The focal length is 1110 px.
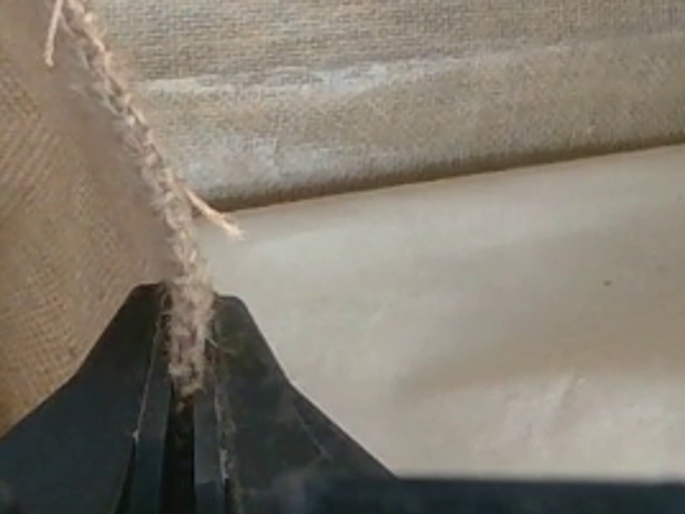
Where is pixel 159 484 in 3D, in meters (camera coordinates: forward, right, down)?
(0.090, -0.015, 0.018)

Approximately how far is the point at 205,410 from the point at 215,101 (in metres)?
0.253

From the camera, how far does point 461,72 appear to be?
379 millimetres

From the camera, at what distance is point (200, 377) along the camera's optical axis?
0.110 meters

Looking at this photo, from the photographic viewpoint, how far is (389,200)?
368 millimetres

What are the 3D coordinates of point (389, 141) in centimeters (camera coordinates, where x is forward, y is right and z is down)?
(37.4, 1.4, -3.9)

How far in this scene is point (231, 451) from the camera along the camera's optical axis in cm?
9.0

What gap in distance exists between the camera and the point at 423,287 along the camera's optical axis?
0.334 meters

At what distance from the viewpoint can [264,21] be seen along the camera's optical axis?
343 mm

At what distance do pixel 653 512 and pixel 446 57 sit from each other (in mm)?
348

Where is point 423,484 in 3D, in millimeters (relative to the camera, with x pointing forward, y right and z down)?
(35, 2, 7)

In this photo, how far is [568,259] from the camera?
35.0cm

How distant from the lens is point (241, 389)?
105 millimetres

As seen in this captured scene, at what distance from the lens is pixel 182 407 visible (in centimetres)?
10.4
